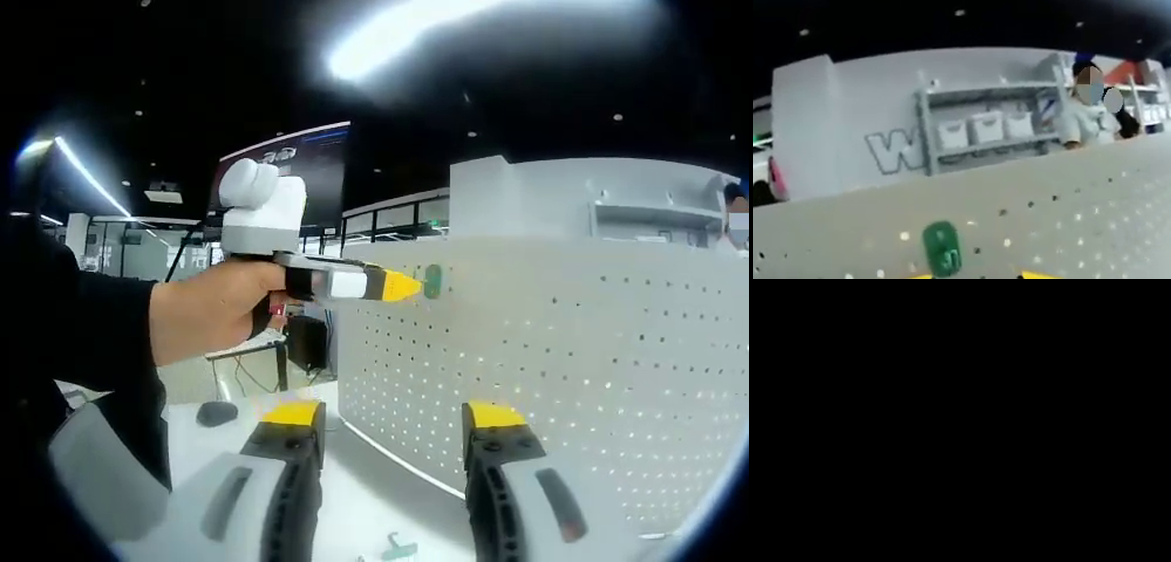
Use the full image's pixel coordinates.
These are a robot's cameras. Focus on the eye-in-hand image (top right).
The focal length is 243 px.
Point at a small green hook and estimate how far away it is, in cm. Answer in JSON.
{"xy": [941, 247], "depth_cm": 17.3}
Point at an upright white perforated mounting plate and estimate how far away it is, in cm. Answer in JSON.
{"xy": [1105, 215], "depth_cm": 22.3}
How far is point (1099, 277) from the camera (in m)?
0.221
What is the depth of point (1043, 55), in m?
3.102
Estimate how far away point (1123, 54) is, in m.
3.339
